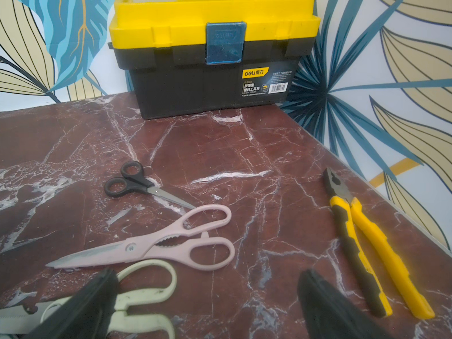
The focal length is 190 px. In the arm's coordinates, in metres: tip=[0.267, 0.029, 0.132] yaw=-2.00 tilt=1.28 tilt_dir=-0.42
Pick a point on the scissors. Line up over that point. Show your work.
Scissors: at (134, 182)
Spot straight below the gripper: (209, 329)
Error right in the picture ≈ -0.112 m
Error up in the picture ≈ 0.160 m
Picture right, in the arm's axes = (cos(yaw), sin(yaw)) = (cos(-2.00), sin(-2.00)) = (-0.416, -0.909)
Picture up, in the arm's axes = (-sin(yaw), cos(yaw)) = (0.909, -0.416)
Move = error right · picture right + error up · picture up = -0.112 · (-0.416, -0.909) + 0.160 · (0.909, -0.416) = (0.192, 0.035) m
New position = tip + move = (0.267, 0.029) + (0.192, 0.035) = (0.459, 0.064) m
Distance to move = √(0.192² + 0.035²) = 0.195 m
Lined up to begin with (within 0.02 m)? 0.195 ≥ 0.02, so no
